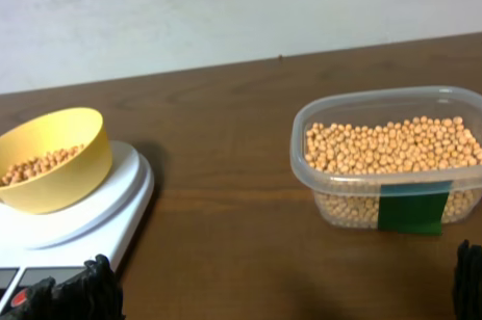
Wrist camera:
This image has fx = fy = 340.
Q: What is the depth gap between the gripper fingertips and the green label, along the approach direction only? No need to be exact. Write numbers in words.
A: Fourteen centimetres.
Q: Lateral offset, tool tip to the bowl at 71,127? No need to be exact. Write numbers in words.
A: Left twenty-two centimetres.
Q: What's the fingertip-to-target distance if the target is the scale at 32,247? No need to be exact. Write numbers in words.
A: Twenty-nine centimetres.
Q: gripper to the green label: go left or go right?
A: Right.
Q: After going 10 centimetres forward, am I still short of the bowl at 71,127?
A: Yes.
